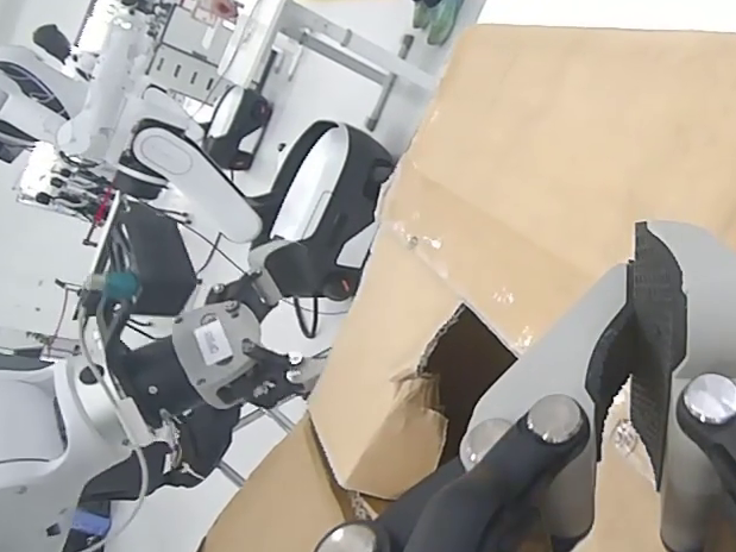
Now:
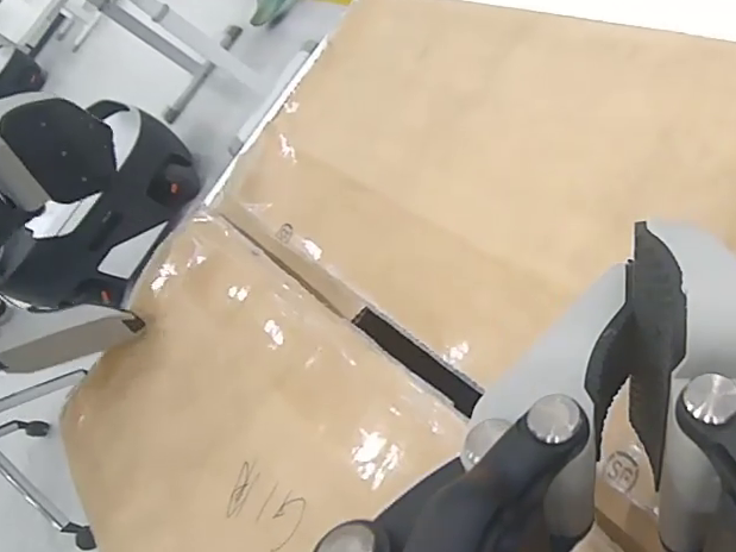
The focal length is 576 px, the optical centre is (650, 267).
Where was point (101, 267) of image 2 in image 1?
[338, 260]
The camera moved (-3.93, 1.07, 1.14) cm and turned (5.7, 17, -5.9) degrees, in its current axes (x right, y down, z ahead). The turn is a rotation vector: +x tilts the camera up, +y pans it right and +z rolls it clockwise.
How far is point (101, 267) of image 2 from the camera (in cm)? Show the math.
Same point in image 1: (338, 260)
Lens distortion: too large to triangulate
Estimated depth ≈ 164.3 cm
